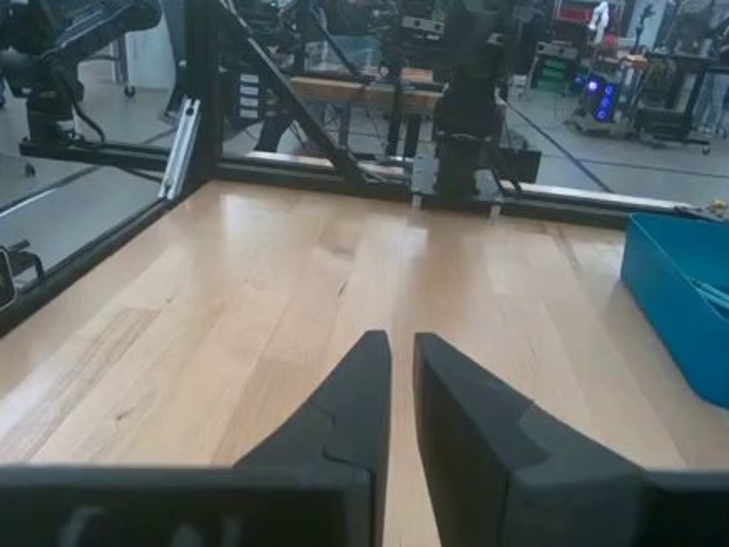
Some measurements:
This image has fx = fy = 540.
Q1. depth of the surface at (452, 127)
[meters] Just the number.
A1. 0.707

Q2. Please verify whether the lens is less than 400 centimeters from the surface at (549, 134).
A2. no

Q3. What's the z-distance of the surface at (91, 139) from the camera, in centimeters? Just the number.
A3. 82.5

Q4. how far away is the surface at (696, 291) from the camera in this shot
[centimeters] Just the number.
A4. 40.5

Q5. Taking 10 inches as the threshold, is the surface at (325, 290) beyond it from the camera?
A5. yes

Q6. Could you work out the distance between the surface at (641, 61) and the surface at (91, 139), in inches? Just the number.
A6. 194.5

